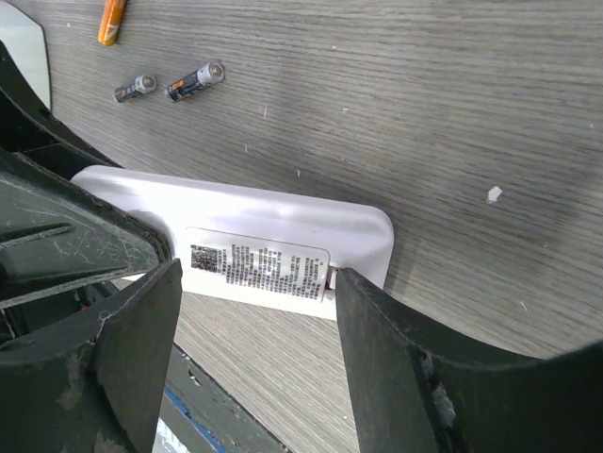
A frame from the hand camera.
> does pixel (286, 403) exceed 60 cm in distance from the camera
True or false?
False
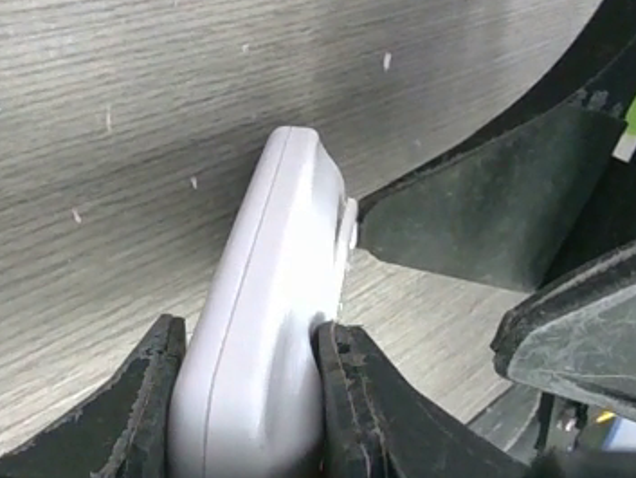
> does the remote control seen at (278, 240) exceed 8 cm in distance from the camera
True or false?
True
